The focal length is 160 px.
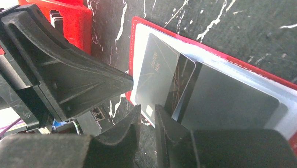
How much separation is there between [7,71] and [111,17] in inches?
5.18

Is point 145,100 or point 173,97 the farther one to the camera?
point 145,100

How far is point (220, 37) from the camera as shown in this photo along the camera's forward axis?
0.106 m

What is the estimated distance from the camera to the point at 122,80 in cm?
17.2

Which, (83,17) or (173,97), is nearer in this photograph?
(173,97)

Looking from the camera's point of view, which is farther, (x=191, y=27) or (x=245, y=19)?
(x=191, y=27)

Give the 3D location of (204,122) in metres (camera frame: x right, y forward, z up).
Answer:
(0.041, 0.115, -0.028)

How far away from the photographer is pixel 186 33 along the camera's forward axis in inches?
4.93

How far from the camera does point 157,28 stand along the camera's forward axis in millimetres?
147

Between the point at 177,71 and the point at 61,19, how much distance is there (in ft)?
0.605

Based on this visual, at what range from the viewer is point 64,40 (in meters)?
0.156

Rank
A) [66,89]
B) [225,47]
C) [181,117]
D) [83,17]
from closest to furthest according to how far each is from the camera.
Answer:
[225,47] → [181,117] → [66,89] → [83,17]

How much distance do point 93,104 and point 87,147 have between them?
0.483ft

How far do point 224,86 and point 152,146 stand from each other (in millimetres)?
129

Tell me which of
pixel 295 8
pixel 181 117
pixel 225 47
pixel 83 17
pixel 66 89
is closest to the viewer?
pixel 295 8

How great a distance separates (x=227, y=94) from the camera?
0.101m

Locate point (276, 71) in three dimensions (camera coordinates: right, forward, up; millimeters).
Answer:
(70, 86, 7)

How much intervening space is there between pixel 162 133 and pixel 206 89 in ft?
0.166

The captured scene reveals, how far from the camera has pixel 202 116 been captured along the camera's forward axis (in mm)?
117

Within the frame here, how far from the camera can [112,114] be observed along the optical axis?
0.271 metres

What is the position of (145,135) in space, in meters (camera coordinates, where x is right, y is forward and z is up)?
(-0.005, 0.205, -0.067)

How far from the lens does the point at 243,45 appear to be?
0.096 m

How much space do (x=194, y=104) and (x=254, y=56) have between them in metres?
0.050
